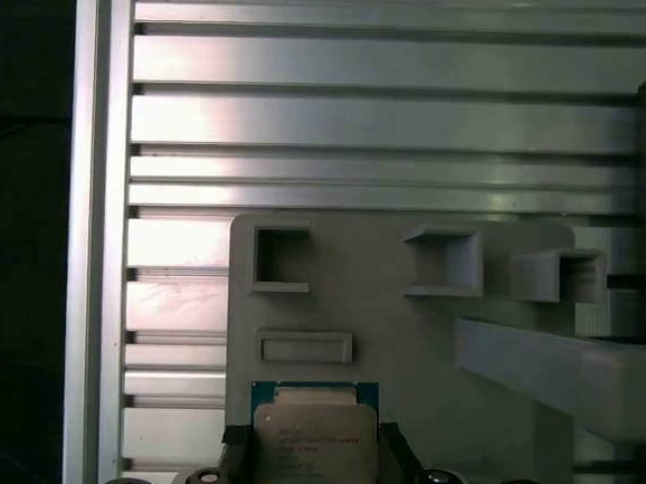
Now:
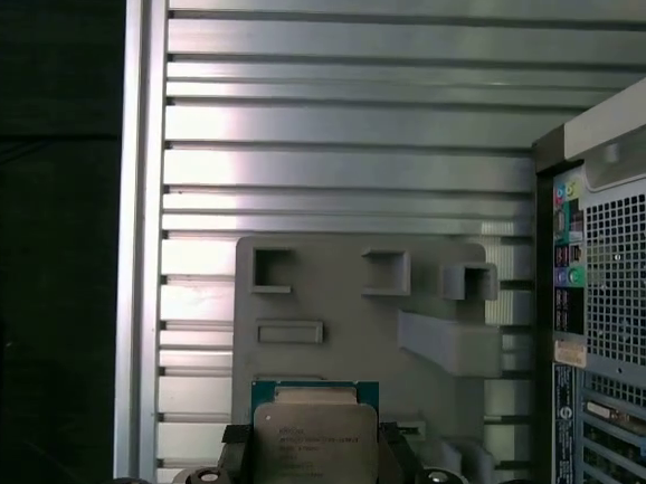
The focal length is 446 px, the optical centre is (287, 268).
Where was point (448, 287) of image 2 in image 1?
[528, 285]
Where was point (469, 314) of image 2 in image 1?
[554, 322]
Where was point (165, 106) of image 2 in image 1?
[133, 36]
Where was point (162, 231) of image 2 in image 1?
[129, 208]
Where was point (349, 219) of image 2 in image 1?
[386, 191]
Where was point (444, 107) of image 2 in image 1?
[515, 39]
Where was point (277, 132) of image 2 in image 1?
[284, 71]
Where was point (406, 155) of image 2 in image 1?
[463, 104]
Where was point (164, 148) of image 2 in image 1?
[132, 93]
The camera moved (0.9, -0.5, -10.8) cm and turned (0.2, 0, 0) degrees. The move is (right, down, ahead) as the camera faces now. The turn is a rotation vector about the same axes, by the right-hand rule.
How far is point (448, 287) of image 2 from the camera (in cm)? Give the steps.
Match in image 1: (528, 285)
Lens distortion: small
Without the rotation = (528, 285) rotated by (-0.2, 0, 0) degrees = (528, 287)
Parallax in x = 528 - 448 = 80 px
Pixels from centre = 528 - 287 = 241 px
Depth = (focal length * move right - pixels from centre * move ahead) / parallax = (446 * 0.9 - 241 * (-10.8)) / 80 = (401.4 - (-2602.8)) / 80 = 3004.2 / 80 = 37.6 cm
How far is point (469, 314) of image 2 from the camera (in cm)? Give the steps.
Match in image 1: (554, 322)
Lens distortion: small
Without the rotation = (554, 322) rotated by (-0.2, 0, 0) degrees = (554, 324)
Parallax in x = 554 - 469 = 85 px
Pixels from centre = 554 - 287 = 267 px
Depth = (focal length * move right - pixels from centre * move ahead) / parallax = (446 * 0.9 - 267 * (-10.8)) / 85 = (401.4 - (-2883.6)) / 85 = 3285 / 85 = 38.6 cm
